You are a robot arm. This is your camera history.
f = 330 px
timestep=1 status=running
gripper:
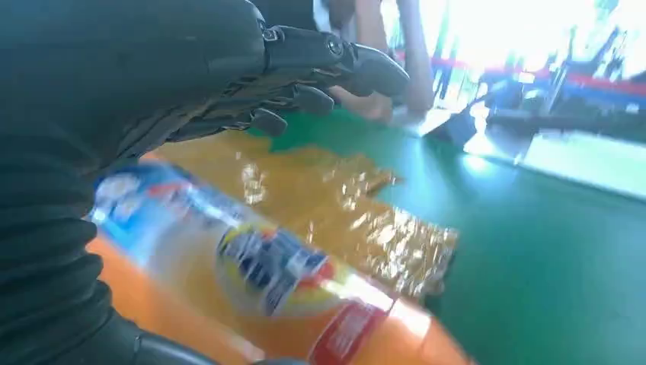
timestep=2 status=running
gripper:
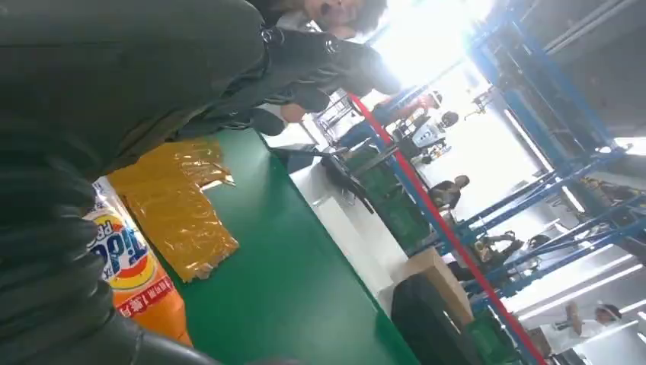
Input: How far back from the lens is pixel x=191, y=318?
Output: 34.2 cm
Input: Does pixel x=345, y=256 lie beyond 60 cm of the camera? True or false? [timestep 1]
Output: false
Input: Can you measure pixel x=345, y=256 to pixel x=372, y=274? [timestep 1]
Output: 2.6 cm
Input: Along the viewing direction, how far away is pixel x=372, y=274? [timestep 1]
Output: 24.4 cm
